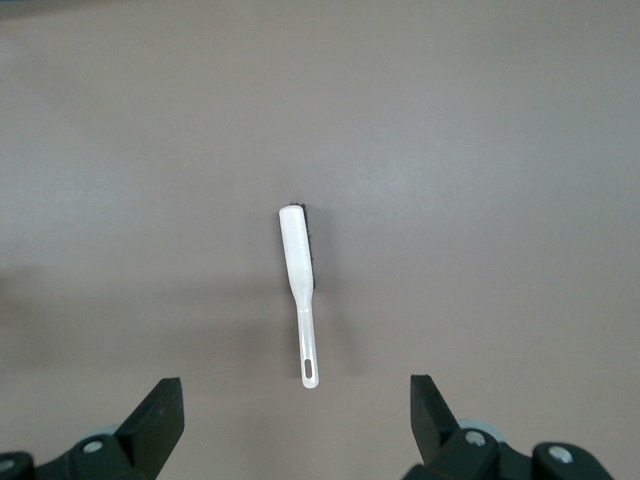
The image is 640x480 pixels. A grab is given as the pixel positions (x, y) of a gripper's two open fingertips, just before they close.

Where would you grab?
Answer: [[289, 293], [320, 289]]

